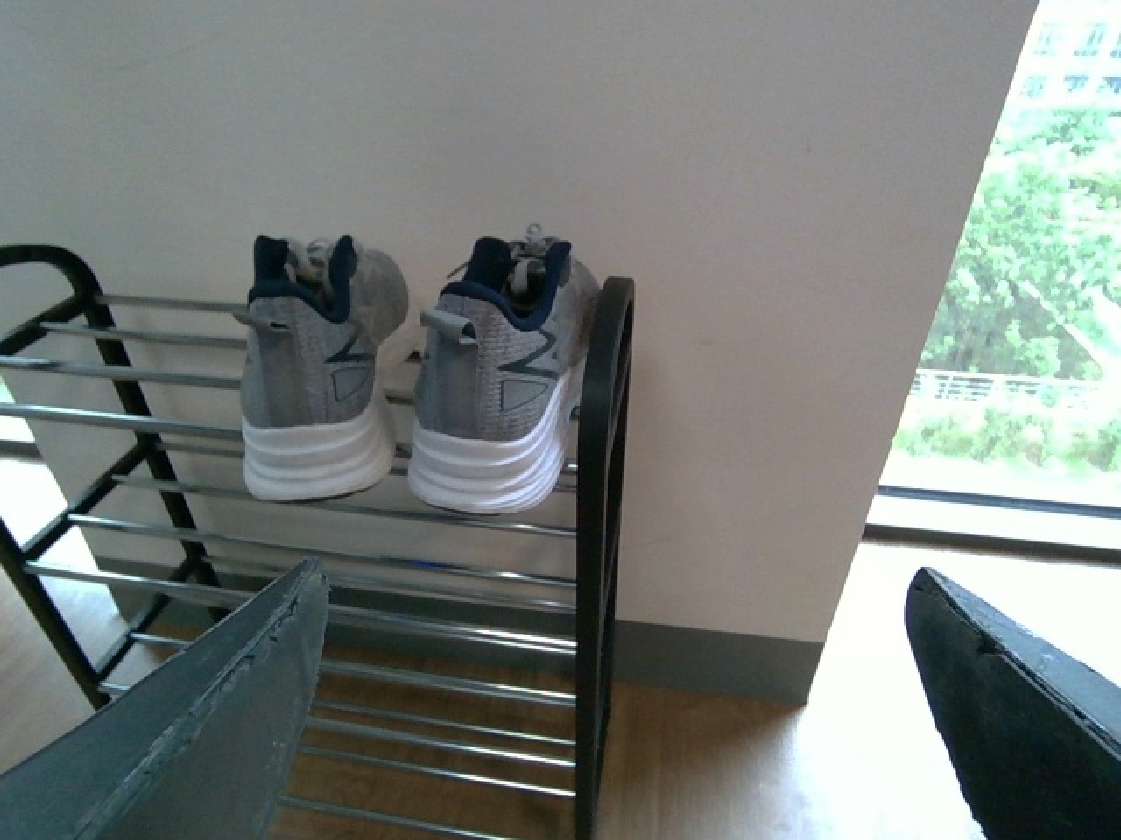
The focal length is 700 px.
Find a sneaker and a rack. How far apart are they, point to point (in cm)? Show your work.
Sneaker: pixel (500, 380), depth: about 34.7 cm
Rack: pixel (465, 695), depth: about 82.4 cm
Gap across the image: about 35.1 cm
Depth gap = 82.4 - 34.7 = 47.7 cm
Distance = sqrt(gap across the image^2 + depth gap^2) = sqrt(35.1^2 + 47.7^2) = 59.2 cm
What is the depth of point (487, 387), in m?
0.348
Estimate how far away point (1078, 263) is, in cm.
90.7
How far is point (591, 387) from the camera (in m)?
0.317
